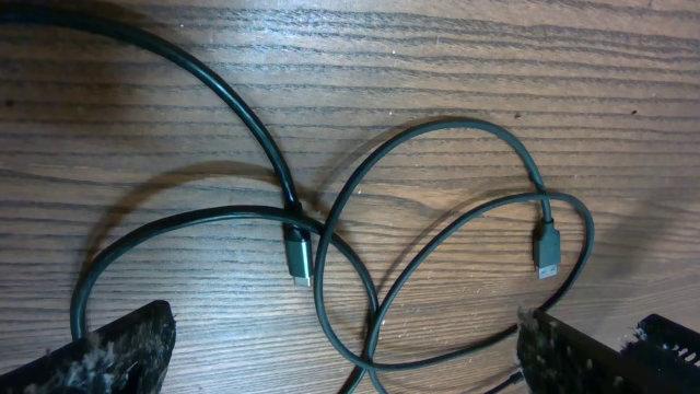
Operator: distance from camera to the plug at [545, 234] in meters?
Robot: 0.206 meters.
Operator: Tell me whether the plug at [545, 234] is left or right of the end effector.
Robot: Right.
